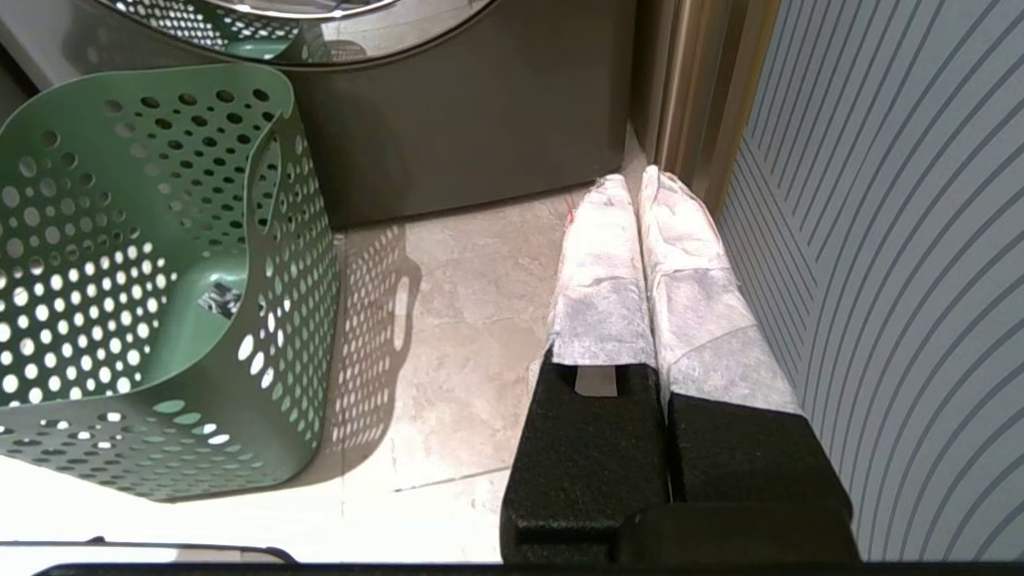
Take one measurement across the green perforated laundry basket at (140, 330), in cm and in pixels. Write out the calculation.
Real span ≈ 42.8 cm
Edge pixels: (140, 72), (140, 495)
Apparent span = 495 - 72 = 423 px
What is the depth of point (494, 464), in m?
0.709
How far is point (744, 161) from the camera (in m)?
0.433
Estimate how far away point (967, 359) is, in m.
0.251
